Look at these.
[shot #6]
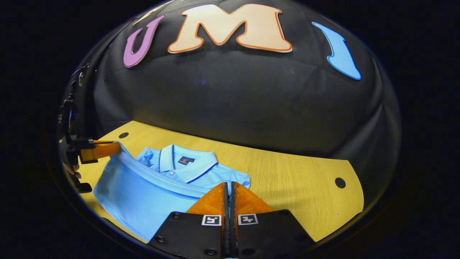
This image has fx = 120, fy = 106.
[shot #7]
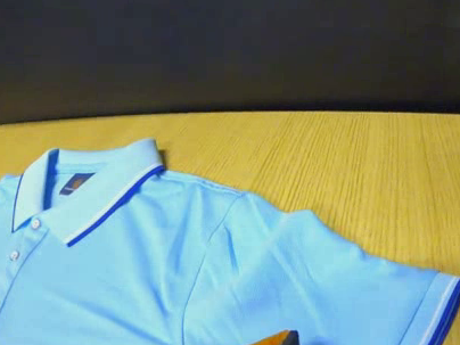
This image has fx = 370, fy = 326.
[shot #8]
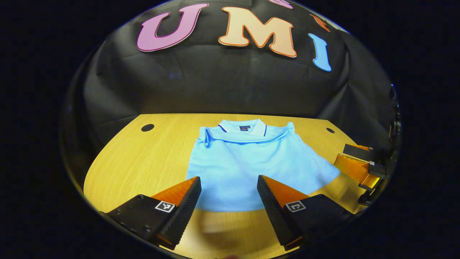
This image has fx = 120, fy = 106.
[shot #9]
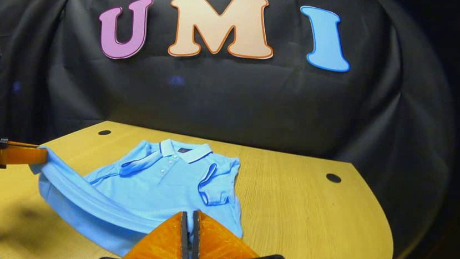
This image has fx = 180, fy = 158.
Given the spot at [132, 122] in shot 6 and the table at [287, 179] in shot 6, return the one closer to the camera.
The table at [287, 179] in shot 6
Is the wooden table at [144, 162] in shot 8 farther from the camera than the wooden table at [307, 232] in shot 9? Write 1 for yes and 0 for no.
0
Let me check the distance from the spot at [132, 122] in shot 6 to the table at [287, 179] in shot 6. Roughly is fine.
Roughly 770 mm
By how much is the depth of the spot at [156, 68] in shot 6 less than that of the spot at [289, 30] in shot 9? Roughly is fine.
224 mm
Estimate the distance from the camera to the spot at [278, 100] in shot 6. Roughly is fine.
Roughly 278 mm
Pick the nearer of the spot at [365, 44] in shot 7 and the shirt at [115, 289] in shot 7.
The shirt at [115, 289] in shot 7
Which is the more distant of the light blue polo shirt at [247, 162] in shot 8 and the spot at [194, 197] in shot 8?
The light blue polo shirt at [247, 162] in shot 8
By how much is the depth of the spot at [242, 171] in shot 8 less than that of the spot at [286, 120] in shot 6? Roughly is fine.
84 mm
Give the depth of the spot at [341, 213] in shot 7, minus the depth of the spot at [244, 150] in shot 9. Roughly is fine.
-380 mm
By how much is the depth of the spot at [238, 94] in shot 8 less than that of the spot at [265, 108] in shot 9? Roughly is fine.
159 mm
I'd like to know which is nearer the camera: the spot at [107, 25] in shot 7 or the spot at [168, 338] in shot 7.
The spot at [168, 338] in shot 7
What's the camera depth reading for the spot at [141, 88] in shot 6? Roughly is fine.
Roughly 314 mm
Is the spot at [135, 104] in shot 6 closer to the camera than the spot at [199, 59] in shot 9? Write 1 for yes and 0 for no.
1
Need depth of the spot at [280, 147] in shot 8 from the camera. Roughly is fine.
Roughly 290 mm
